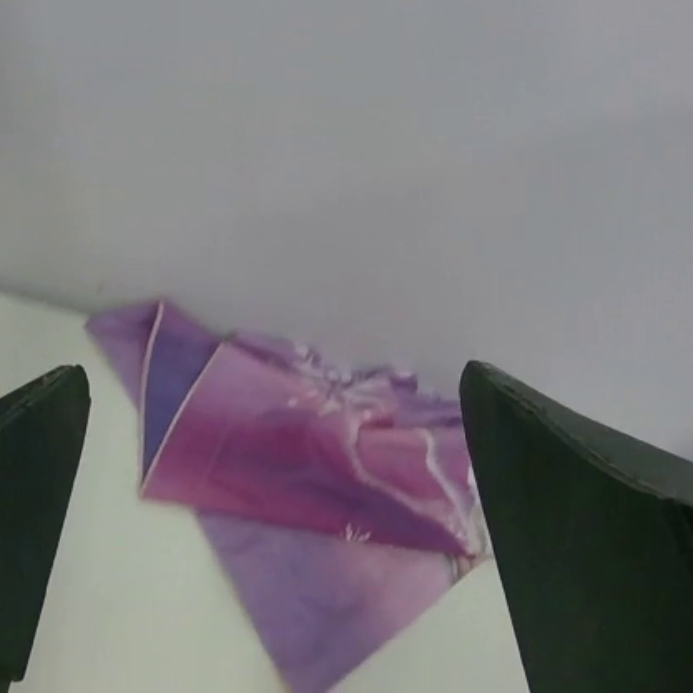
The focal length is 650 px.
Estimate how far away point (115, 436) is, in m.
0.61
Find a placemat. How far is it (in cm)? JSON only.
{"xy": [309, 477], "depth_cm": 66.1}
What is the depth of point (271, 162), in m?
0.50
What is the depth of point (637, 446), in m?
0.10
